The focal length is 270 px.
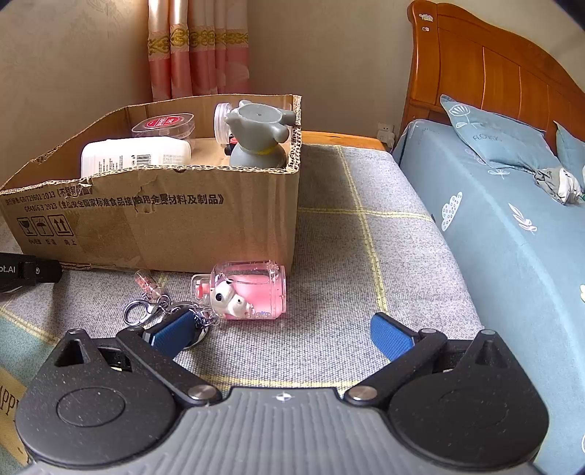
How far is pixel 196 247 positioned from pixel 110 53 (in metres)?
0.619

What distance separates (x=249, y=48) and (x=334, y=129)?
0.588 meters

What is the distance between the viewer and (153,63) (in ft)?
1.667

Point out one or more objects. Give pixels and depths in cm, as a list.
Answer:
- pink keychain bottle (248, 290): 14.0 cm

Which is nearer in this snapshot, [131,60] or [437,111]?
[131,60]

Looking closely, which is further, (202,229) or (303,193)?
(303,193)

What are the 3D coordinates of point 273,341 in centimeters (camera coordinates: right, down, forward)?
(-0.5, 5.0, 14.4)

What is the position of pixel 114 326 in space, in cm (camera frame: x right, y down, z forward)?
(-10.6, 4.8, 14.4)

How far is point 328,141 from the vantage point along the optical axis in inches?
14.51

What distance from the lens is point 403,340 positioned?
0.321 feet

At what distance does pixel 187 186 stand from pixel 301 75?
124.5 cm

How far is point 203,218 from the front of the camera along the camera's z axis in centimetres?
14.0

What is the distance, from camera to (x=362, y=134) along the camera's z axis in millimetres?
1259

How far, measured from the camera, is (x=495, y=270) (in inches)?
18.19

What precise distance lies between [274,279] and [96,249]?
12.7cm

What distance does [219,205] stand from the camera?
5.30 inches

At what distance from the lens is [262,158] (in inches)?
7.13

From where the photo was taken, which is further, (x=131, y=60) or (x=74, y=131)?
(x=131, y=60)
